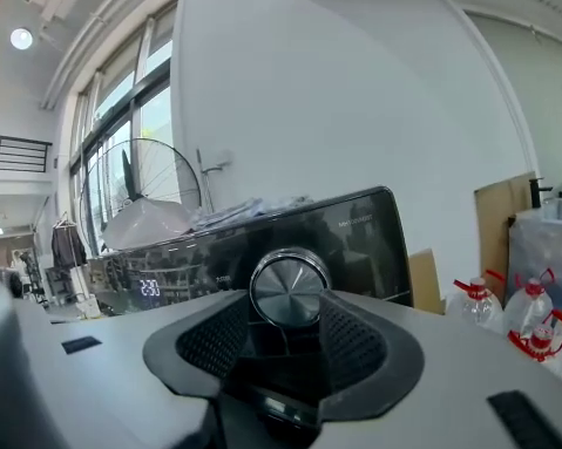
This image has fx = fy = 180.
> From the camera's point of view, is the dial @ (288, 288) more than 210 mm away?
No.
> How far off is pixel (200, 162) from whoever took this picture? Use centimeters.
92.9 cm.
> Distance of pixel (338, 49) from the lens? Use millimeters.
678 mm.
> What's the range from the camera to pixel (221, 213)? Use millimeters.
303 mm.
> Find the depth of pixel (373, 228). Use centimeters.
13.3 cm.
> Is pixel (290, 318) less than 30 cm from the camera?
Yes.
